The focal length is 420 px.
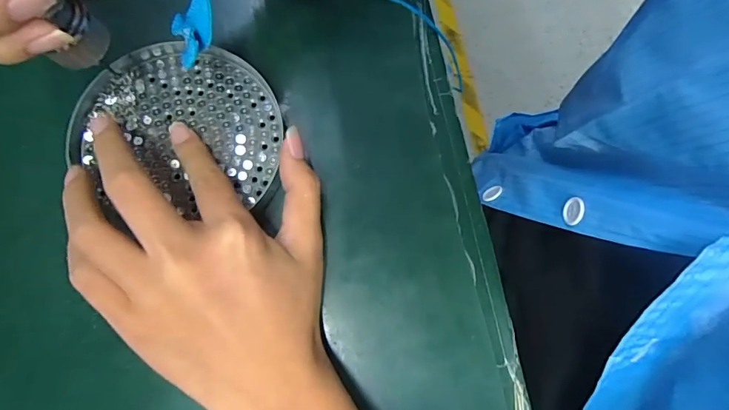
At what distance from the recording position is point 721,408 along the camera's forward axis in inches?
8.40

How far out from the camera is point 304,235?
213mm

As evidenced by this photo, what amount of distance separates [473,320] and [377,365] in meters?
0.06

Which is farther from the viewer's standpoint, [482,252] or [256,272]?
[482,252]

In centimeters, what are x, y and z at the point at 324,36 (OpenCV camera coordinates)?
(-2.7, -11.1, 27.3)

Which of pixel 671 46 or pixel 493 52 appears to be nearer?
pixel 671 46

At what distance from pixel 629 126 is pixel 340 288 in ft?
0.68

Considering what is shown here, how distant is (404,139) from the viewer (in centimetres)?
25.5

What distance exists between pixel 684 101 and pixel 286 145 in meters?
0.21

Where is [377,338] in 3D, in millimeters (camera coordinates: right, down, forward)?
(7, 76, 236)

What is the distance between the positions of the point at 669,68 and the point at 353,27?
0.18 meters

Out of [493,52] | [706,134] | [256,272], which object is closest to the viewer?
[256,272]

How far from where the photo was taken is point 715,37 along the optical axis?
198 millimetres

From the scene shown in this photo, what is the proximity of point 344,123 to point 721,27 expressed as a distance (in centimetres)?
19.4

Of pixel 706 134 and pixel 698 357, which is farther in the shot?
pixel 698 357

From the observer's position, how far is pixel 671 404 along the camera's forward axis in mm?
263

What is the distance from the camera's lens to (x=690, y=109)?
0.699 ft

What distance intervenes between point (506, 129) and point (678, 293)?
0.34m

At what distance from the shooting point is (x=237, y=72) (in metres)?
0.24

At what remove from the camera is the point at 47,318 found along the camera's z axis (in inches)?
9.06

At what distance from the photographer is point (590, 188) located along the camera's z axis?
0.956 feet

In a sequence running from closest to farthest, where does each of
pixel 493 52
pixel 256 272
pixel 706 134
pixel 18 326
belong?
pixel 256 272 → pixel 706 134 → pixel 18 326 → pixel 493 52

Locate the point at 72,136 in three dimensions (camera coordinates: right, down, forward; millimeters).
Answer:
(-162, -38, 230)
